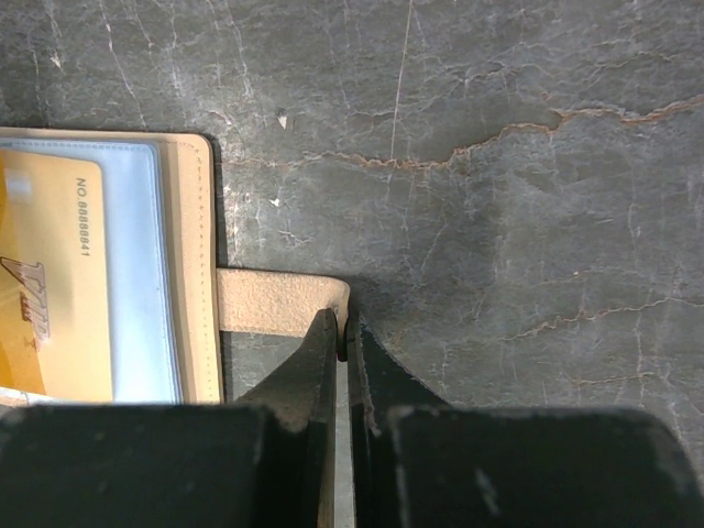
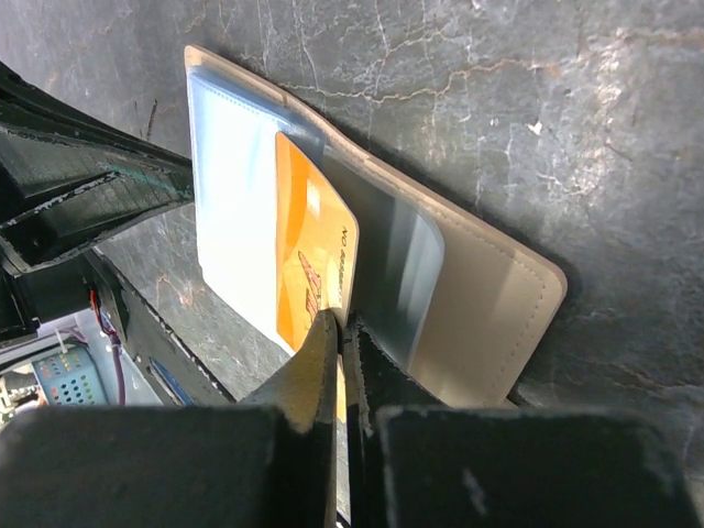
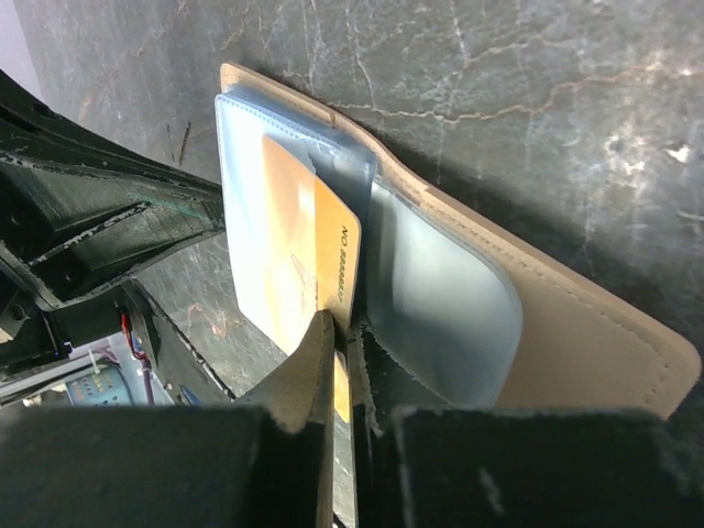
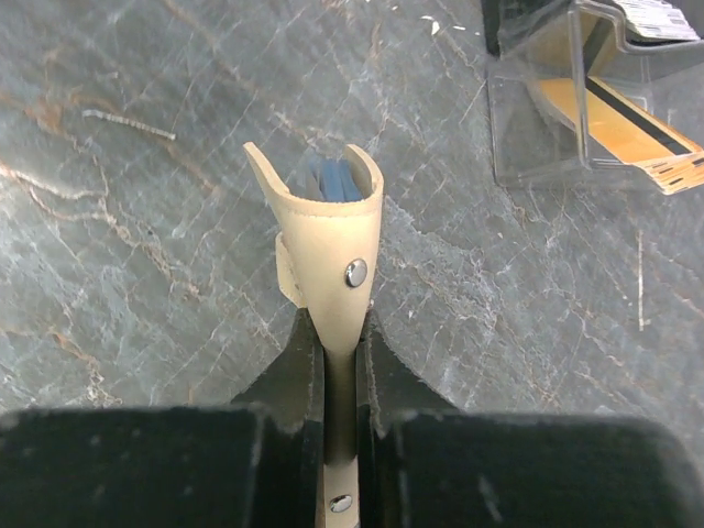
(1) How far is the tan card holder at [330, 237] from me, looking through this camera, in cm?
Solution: 10.3
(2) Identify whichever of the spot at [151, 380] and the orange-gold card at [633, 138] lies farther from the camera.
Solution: orange-gold card at [633, 138]
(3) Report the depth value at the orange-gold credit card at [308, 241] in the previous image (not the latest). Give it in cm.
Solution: 14.5
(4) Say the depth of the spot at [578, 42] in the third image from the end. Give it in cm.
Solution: 8.2
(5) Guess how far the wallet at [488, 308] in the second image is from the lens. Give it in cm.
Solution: 11.2
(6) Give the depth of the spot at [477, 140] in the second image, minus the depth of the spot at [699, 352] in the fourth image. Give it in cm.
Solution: -25.0
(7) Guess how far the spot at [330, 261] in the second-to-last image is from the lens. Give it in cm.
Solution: 13.7
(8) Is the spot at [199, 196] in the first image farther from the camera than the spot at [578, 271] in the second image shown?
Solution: yes
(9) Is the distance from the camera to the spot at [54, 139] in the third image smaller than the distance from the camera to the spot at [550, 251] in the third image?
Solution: no
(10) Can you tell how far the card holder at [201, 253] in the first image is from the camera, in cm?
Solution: 14.9
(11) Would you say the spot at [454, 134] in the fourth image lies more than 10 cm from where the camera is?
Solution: yes
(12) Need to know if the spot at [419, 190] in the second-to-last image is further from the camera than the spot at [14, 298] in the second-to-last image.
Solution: no
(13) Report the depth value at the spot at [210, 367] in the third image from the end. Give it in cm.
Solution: 31.0
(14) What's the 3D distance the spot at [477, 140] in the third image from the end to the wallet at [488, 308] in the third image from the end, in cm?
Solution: 3.9
